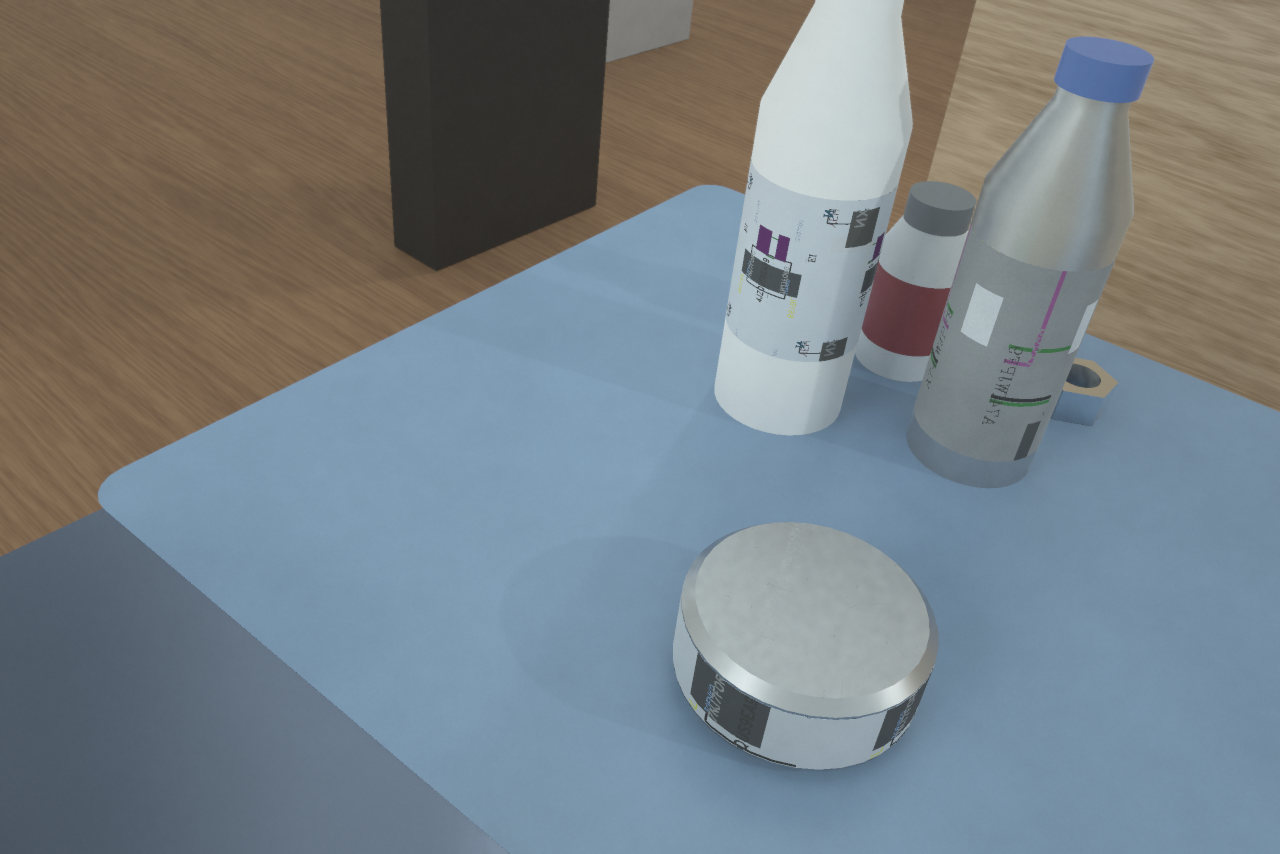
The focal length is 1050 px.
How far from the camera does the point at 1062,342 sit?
1.355 ft

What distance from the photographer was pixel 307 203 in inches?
79.95

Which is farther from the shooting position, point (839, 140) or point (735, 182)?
point (735, 182)

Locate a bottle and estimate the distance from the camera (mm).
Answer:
(1031, 272), 395 mm

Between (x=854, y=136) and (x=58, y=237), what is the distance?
184.0 centimetres

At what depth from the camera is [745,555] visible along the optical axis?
0.360m

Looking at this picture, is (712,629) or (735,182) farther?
(735,182)

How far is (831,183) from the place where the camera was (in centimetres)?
40.0

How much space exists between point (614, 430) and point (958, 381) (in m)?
0.147

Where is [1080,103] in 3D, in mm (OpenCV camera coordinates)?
(155, -114, 371)

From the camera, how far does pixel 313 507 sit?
0.410 m

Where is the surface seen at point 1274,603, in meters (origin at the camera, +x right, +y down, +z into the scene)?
(0.250, 0.070, 0.416)

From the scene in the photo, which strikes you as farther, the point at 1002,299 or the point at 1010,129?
the point at 1010,129

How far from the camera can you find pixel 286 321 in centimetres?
170.4

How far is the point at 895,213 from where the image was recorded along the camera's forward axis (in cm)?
223.0

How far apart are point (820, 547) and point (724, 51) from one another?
2.834m

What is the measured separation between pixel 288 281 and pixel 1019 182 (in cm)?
160.4

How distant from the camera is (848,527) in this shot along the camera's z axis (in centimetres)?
42.9
